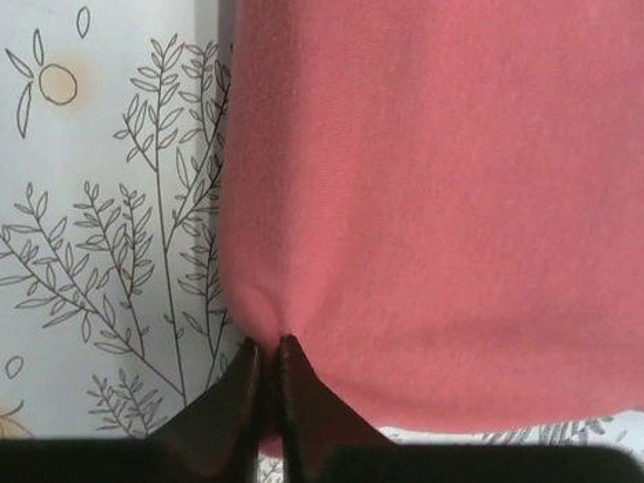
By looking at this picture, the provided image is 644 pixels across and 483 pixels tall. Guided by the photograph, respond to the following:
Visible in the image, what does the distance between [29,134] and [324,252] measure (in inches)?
3.00

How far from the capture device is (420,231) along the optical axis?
0.512 feet

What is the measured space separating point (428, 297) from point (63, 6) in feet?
0.39

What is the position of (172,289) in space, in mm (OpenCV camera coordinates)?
(-39, 13, 138)

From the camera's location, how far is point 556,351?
183mm

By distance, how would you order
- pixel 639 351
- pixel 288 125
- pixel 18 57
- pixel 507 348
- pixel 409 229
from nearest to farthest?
pixel 18 57 → pixel 288 125 → pixel 409 229 → pixel 507 348 → pixel 639 351

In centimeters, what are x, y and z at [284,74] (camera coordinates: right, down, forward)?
(-0.9, -4.0, 13.2)

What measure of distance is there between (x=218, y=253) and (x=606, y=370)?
0.14m

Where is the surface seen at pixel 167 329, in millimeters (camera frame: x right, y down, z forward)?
(-41, 23, 140)

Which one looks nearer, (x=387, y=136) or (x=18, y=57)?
(x=18, y=57)

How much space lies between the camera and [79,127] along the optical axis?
121mm

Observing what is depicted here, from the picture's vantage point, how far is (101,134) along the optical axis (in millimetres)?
123

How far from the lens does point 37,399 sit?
13.1 centimetres

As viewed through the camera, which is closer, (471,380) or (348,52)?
(348,52)

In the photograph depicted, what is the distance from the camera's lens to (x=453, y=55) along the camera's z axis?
0.15m

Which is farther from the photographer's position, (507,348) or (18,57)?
(507,348)

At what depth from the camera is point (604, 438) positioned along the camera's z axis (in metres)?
0.22

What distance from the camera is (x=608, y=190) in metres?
0.18

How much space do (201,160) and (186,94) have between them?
0.02 meters

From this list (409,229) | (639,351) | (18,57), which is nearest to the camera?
(18,57)

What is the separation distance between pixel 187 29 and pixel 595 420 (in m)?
0.20

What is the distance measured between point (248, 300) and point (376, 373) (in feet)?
0.15

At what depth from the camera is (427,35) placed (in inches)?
5.68
